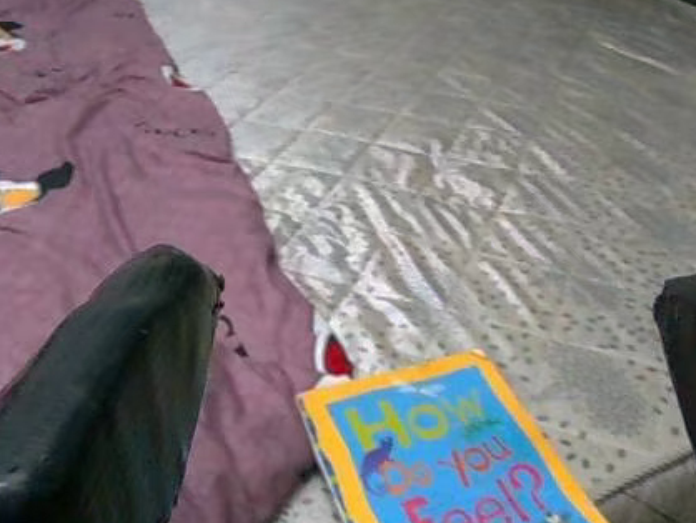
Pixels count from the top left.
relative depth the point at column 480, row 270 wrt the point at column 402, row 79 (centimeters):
-36.8
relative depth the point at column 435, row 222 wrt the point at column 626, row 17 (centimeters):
-58.1
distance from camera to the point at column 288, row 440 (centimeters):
46.6
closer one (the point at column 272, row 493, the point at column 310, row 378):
point at column 272, row 493
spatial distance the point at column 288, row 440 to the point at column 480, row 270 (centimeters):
28.3
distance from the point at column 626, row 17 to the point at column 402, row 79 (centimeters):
58.5
